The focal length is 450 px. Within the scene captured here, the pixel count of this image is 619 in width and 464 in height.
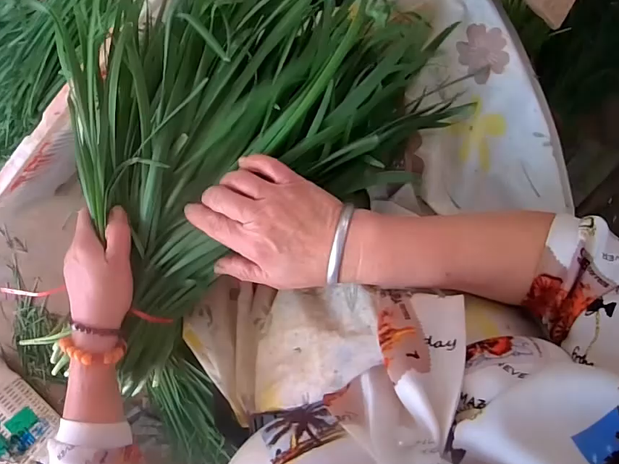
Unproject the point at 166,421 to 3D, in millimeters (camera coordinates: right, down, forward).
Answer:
(-309, 460, 957)

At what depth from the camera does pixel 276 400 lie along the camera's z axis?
34.2 centimetres

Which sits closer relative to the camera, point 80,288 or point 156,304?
point 80,288

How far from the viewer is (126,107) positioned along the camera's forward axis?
0.337m

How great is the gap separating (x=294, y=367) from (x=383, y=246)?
0.115 m

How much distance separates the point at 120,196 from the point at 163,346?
0.503 feet

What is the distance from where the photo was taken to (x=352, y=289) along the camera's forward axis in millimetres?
337

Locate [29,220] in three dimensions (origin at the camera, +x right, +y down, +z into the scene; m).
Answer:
(-0.664, -0.017, 0.912)

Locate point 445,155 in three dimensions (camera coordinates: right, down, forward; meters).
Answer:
(0.130, -0.066, 0.399)

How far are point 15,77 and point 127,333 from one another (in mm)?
468

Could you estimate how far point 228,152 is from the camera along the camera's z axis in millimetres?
345

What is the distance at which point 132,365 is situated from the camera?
1.230 feet

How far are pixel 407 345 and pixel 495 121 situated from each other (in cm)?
25.0

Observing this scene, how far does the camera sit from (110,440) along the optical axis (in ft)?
1.036

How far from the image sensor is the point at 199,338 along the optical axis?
43.6cm

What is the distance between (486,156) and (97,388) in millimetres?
391

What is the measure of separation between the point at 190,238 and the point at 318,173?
0.112 m

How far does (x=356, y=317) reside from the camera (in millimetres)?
322

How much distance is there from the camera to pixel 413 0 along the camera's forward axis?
1.387ft
